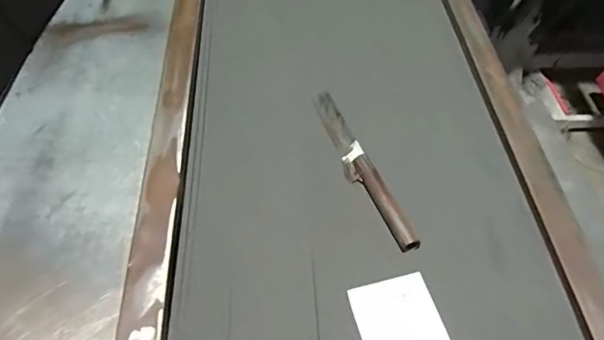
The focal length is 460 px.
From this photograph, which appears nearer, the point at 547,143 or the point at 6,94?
the point at 6,94

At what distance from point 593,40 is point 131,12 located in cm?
176.0

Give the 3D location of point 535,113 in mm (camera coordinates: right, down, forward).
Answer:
(874, -212, 1721)

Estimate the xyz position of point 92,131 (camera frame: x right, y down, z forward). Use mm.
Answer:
(-286, -53, 628)

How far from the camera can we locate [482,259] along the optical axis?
1.580 ft

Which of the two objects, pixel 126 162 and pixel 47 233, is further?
pixel 126 162

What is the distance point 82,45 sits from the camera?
0.730 meters

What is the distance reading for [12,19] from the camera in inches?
26.32

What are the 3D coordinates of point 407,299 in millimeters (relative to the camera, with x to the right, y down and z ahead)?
(99, 122, 432)

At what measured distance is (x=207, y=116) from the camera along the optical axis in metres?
0.554

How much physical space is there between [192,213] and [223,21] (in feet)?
1.191

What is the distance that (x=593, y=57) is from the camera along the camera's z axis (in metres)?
1.867

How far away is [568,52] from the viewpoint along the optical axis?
73.09 inches

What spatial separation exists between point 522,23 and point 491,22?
14.7cm

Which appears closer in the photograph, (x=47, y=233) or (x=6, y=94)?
(x=47, y=233)

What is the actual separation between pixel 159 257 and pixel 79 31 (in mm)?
499

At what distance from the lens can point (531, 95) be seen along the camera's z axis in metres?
1.797

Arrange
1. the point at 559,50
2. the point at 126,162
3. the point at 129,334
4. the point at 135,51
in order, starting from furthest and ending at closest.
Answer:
the point at 559,50 > the point at 135,51 > the point at 126,162 > the point at 129,334

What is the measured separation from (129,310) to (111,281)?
0.378 ft

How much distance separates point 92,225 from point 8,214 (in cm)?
9.9

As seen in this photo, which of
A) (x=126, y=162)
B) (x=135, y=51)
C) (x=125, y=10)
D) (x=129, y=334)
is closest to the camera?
(x=129, y=334)

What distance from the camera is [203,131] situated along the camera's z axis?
53.7 centimetres

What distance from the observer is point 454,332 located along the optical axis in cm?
46.1
